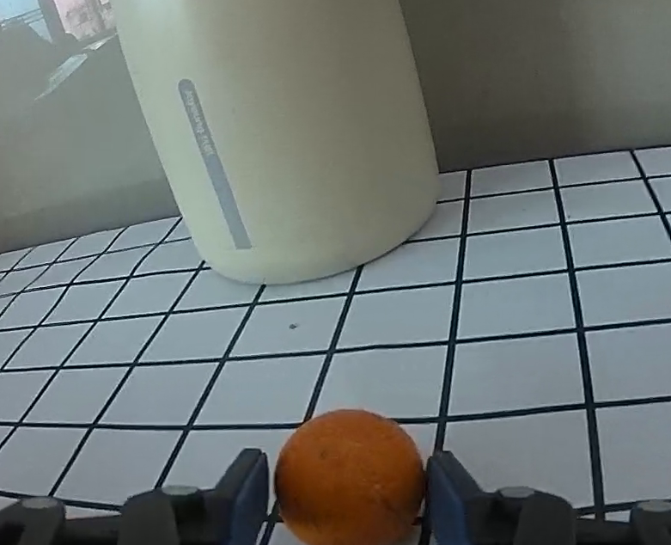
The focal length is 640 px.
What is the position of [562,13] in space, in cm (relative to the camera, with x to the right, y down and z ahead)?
(12.8, -14.9, 32.9)

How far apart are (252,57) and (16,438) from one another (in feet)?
0.620

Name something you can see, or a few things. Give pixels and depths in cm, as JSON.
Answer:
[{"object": "orange", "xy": [350, 482], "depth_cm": 13.1}]

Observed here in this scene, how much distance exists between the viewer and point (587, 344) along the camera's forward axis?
208 millimetres

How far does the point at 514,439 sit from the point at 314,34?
17.1cm

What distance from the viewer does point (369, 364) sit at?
9.14 inches

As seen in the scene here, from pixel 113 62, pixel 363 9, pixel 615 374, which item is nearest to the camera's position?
pixel 615 374

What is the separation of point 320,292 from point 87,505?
5.34 inches

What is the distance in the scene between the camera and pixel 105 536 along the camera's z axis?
83 millimetres

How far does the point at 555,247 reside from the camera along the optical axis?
266 millimetres

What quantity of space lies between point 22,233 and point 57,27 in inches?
7.38

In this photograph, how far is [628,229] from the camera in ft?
0.858

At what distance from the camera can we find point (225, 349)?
266 mm

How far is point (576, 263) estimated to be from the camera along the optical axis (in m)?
0.251

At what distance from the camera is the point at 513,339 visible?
220 mm

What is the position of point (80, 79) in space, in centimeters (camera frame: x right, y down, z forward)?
(-18.3, -14.1, 42.2)

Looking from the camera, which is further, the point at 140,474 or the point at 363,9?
the point at 363,9

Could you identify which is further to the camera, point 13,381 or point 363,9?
point 13,381
